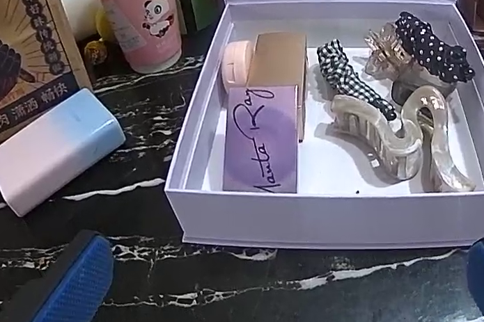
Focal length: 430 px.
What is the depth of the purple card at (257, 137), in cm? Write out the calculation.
Real size ≈ 5.0 cm
Edge pixels: (226, 137), (297, 139)
Size in pixels = √((297 - 226)² + (139 - 137)²) = 71 px
Depth = focal length · real size / size in pixels = 430 · 5.0 / 71 = 30.3 cm
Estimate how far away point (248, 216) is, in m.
0.254
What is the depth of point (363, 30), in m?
0.412
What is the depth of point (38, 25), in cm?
31.5
